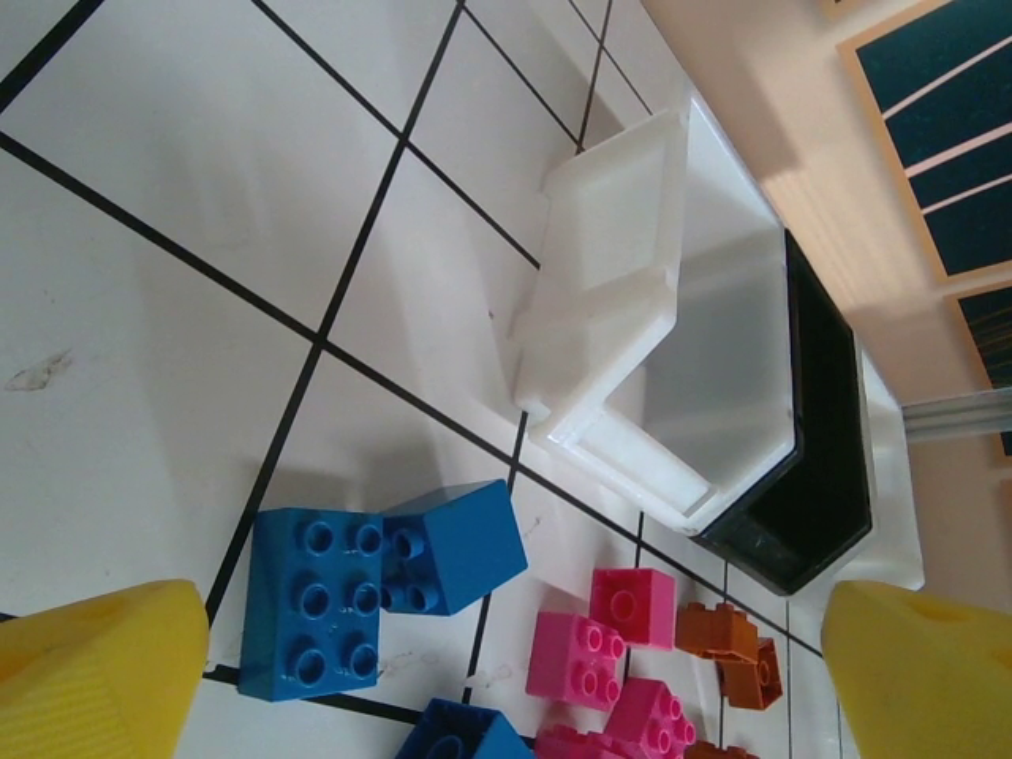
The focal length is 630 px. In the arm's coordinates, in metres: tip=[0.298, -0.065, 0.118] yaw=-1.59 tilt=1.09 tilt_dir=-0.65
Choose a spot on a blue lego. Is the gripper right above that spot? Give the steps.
Blue lego: at (310, 631)
Where the gripper would land: (199, 605)
Gap right in the image ≈ 0.022 m
Gap up in the image ≈ -0.006 m
Image right, in the arm's axes = (cos(yaw), sin(yaw)) = (cos(-1.59), sin(-1.59)) = (-0.019, -1.000)
Image up, in the arm's axes = (-sin(yaw), cos(yaw)) = (1.000, -0.019)
Move = gap right · image right + gap up · image up = 0.022 · (-0.019, -1.000) + (-0.006) · (1.000, -0.019) = (-0.006, -0.022) m
Goal = tip + move = (0.298, -0.065) + (-0.006, -0.022) = (0.292, -0.087) m
Length of the move = √((-0.006)² + (-0.022)²) = 0.023 m
Lined up (within 0.02 m)? 0.023 ≥ 0.02, so no
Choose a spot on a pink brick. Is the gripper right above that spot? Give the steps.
Pink brick: at (577, 652)
Where the gripper would land: (199, 605)
Gap right in the image ≈ 0.138 m
Gap up in the image ≈ -0.016 m
Image right, in the arm's axes = (cos(yaw), sin(yaw)) = (cos(-1.59), sin(-1.59)) = (-0.019, -1.000)
Image up, in the arm's axes = (-sin(yaw), cos(yaw)) = (1.000, -0.019)
Move = gap right · image right + gap up · image up = 0.138 · (-0.019, -1.000) + (-0.016) · (1.000, -0.019) = (-0.019, -0.138) m
Goal = tip + move = (0.298, -0.065) + (-0.019, -0.138) = (0.279, -0.203) m
Length of the move = √((-0.019)² + (-0.138)²) = 0.139 m
Lined up (within 0.02 m)? 0.139 ≥ 0.02, so no
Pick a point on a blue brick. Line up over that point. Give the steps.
Blue brick: at (454, 731)
Where the gripper would land: (199, 605)
Gap right in the image ≈ 0.077 m
Gap up in the image ≈ -0.037 m
Image right, in the arm's axes = (cos(yaw), sin(yaw)) = (cos(-1.59), sin(-1.59)) = (-0.019, -1.000)
Image up, in the arm's axes = (-sin(yaw), cos(yaw)) = (1.000, -0.019)
Move = gap right · image right + gap up · image up = 0.077 · (-0.019, -1.000) + (-0.037) · (1.000, -0.019) = (-0.038, -0.076) m
Goal = tip + move = (0.298, -0.065) + (-0.038, -0.076) = (0.260, -0.141) m
Length of the move = √((-0.038)² + (-0.076)²) = 0.085 m
Lined up already (within 0.02 m)? 0.085 ≥ 0.02, so no
